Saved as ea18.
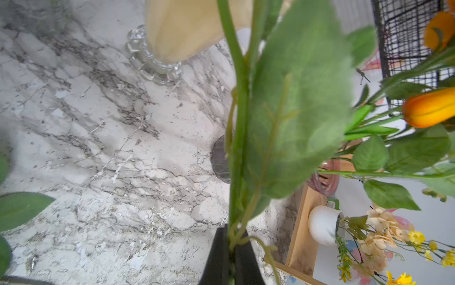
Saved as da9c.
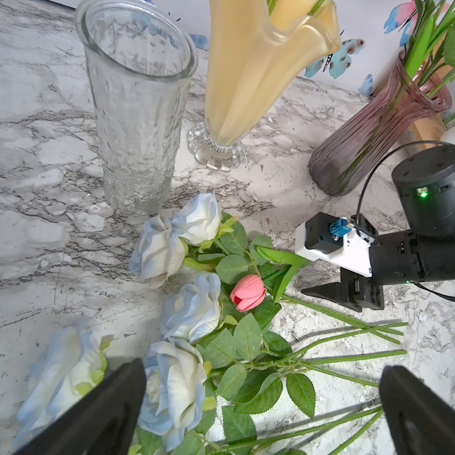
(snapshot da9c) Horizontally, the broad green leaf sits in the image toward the right.
